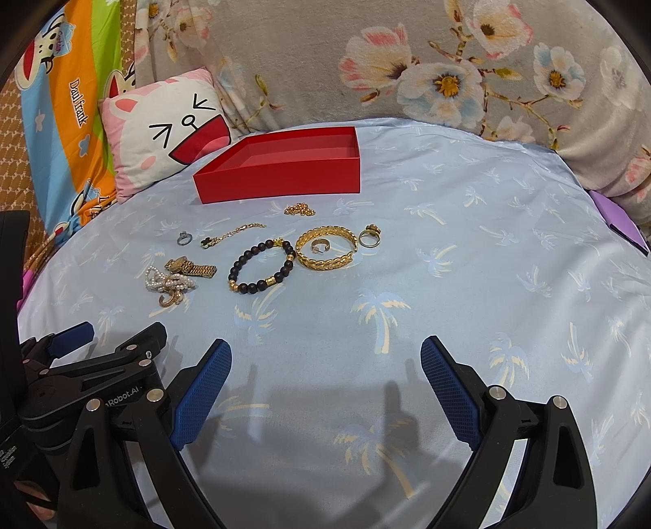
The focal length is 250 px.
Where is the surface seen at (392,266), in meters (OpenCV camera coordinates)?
(0.055, -0.006, 0.211)

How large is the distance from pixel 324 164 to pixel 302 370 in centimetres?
24.9

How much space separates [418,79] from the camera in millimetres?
436

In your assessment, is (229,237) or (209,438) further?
(229,237)

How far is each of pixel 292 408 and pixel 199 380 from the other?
69 mm

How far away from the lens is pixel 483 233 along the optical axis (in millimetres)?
240

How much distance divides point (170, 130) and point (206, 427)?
63.8 centimetres

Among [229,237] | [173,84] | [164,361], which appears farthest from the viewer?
[173,84]

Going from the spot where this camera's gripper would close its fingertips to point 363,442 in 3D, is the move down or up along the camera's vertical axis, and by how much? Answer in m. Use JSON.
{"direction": "down", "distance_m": 0.053}

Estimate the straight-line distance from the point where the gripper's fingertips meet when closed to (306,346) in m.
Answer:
0.037

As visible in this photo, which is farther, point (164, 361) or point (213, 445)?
point (164, 361)

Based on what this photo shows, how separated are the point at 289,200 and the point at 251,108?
499 mm

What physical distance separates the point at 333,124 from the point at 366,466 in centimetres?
66.4

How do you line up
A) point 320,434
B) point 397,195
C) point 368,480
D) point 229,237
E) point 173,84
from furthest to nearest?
point 173,84 → point 397,195 → point 229,237 → point 320,434 → point 368,480

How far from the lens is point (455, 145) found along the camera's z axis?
17.05 inches

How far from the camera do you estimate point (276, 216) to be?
29.3 cm

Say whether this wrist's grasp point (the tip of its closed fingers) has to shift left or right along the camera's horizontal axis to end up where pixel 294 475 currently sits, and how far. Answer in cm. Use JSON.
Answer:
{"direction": "left", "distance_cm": 1.8}

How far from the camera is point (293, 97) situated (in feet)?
1.803

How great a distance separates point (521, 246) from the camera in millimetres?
220

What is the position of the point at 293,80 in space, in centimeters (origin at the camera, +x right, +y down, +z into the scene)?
(-8.8, -50.0, 50.9)

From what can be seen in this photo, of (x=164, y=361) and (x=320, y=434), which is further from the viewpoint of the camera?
(x=164, y=361)

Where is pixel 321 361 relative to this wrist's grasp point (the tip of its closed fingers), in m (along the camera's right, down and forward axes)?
(-0.005, 0.018, 0.023)

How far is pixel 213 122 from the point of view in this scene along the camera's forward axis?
1.738 feet

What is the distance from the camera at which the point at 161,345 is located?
144 millimetres

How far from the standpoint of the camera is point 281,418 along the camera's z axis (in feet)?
0.410

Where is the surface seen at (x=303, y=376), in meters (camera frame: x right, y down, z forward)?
(-0.014, 0.062, 0.145)

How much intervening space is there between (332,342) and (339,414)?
0.162ft
